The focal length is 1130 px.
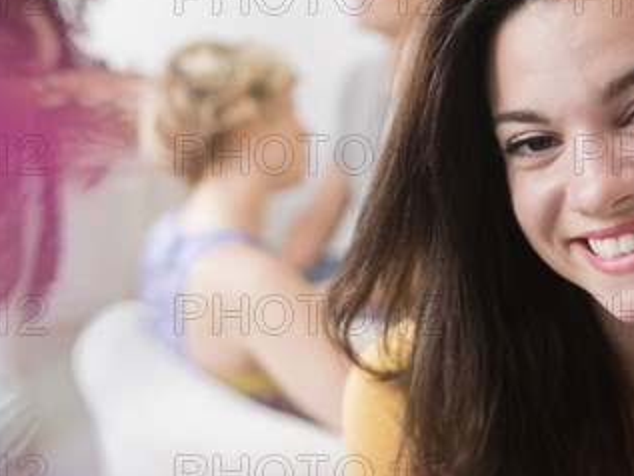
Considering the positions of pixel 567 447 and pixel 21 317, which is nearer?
pixel 567 447

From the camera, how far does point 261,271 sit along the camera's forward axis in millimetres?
1165

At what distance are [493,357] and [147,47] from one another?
0.68 metres

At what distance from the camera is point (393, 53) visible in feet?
4.09

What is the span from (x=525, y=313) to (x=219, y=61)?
0.62 metres

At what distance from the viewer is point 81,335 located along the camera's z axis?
1207mm

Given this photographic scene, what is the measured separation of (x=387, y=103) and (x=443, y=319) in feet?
1.70

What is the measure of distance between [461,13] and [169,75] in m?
0.65

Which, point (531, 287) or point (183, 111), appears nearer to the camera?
point (531, 287)

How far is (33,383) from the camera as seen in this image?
1.19m

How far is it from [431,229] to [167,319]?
1.84 ft

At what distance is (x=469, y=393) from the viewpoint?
0.71 meters

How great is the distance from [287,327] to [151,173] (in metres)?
0.24

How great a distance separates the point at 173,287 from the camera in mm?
1205

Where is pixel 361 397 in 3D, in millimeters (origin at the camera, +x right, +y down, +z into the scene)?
(30, 106, 754)

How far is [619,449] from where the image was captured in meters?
0.74

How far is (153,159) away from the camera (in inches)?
48.4

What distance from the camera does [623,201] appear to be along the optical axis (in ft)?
2.06

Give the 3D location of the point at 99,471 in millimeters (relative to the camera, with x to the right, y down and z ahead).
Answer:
(-225, 241, 1183)

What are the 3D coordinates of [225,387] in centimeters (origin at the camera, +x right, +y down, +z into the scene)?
(-9, 15, 116)
